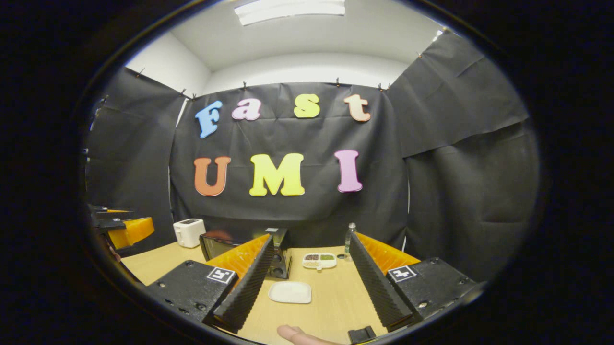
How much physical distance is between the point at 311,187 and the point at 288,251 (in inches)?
18.83

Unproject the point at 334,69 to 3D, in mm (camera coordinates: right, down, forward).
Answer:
(267, -1233, 1209)

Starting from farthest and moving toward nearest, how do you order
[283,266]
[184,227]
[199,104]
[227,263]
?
1. [199,104]
2. [184,227]
3. [283,266]
4. [227,263]

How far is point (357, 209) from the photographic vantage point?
947 mm

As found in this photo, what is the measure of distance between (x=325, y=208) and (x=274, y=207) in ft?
1.071

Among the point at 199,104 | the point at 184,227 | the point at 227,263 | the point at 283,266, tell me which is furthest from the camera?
the point at 199,104

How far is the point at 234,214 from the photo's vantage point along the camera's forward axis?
0.909m

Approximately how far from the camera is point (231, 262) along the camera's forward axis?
8.5 cm

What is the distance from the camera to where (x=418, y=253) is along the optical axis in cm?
67.7

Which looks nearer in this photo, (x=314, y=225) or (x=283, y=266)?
(x=283, y=266)

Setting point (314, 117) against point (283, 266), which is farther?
point (314, 117)

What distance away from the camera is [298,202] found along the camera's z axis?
94.9cm

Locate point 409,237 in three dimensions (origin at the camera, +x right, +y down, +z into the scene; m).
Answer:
(0.704, 0.486, 0.811)

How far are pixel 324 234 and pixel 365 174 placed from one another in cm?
51.6

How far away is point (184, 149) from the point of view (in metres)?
0.891

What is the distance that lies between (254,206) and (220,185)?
298 mm

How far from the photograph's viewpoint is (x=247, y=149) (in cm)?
101.4

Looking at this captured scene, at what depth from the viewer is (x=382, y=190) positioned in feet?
3.144

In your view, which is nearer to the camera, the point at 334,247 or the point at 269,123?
the point at 334,247

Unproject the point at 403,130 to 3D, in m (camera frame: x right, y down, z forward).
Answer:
(0.713, -0.385, 0.943)

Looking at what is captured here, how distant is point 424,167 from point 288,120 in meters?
1.006

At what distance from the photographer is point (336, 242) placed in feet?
2.962

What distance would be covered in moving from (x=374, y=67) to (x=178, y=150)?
2170mm
